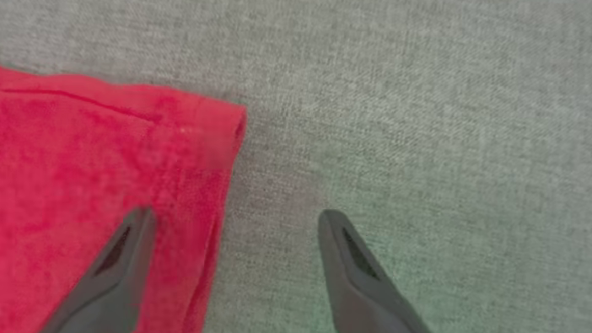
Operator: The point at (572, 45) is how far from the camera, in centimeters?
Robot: 14.1 cm
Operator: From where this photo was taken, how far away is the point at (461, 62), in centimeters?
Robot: 13.3 cm
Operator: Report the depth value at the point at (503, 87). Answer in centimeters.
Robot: 13.5 cm
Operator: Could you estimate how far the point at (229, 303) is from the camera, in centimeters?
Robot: 11.5 cm
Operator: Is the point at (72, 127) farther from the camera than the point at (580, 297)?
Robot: no
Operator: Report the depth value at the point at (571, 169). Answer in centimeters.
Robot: 13.6 cm
